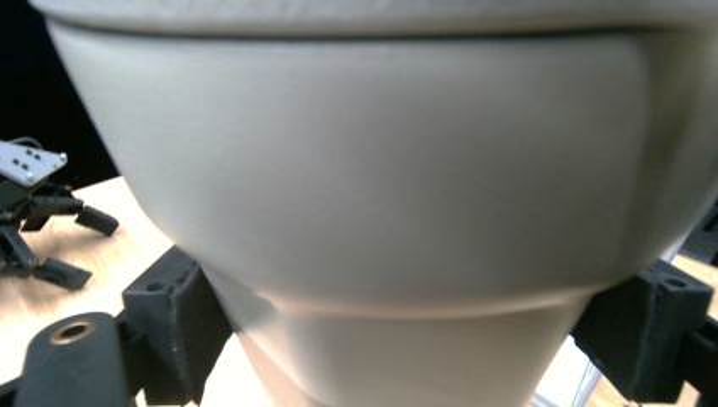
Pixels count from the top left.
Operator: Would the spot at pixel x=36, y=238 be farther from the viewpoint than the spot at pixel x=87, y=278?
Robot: yes
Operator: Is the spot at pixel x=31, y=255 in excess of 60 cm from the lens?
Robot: no
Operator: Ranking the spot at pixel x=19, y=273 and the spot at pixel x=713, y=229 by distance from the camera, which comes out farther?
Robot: the spot at pixel x=713, y=229
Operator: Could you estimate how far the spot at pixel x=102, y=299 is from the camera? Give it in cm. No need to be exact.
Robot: 35 cm
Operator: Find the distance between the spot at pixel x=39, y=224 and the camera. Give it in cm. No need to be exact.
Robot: 40 cm
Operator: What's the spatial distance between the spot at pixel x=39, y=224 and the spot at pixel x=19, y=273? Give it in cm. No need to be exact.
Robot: 9 cm
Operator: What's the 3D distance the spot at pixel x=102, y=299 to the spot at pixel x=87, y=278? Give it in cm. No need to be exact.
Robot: 3 cm
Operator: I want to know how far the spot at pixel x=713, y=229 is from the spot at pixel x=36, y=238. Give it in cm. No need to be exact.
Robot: 225 cm
